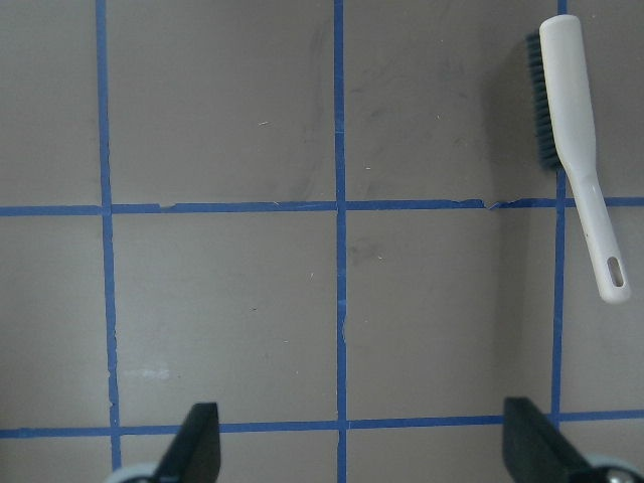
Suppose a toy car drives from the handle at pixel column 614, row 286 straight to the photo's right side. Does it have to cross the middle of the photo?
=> no
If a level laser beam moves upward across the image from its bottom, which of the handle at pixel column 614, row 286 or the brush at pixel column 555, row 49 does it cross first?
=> the handle
